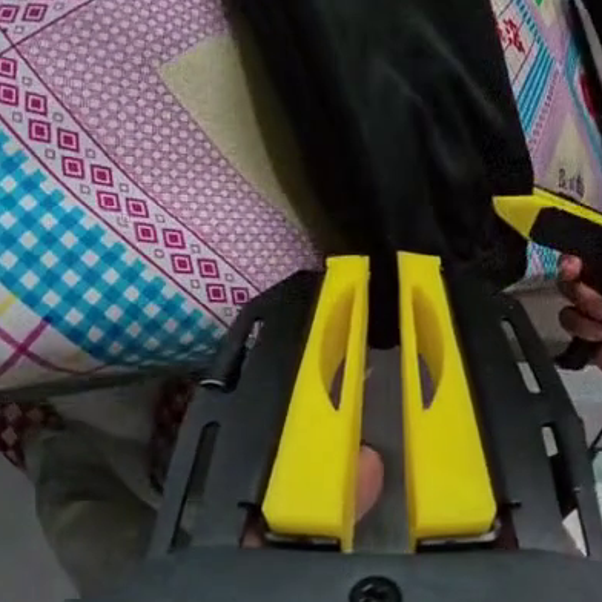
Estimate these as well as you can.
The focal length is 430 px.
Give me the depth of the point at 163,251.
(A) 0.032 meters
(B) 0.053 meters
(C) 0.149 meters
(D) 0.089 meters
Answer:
C
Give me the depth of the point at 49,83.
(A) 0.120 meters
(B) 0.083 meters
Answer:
A
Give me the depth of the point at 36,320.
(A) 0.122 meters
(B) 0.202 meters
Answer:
A
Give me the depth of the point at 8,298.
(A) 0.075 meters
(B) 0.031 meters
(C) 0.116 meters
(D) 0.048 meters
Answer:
C
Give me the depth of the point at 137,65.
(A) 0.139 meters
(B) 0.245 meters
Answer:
A
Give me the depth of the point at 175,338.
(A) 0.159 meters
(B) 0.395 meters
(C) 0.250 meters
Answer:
A
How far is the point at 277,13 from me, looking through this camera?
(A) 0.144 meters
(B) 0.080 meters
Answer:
A
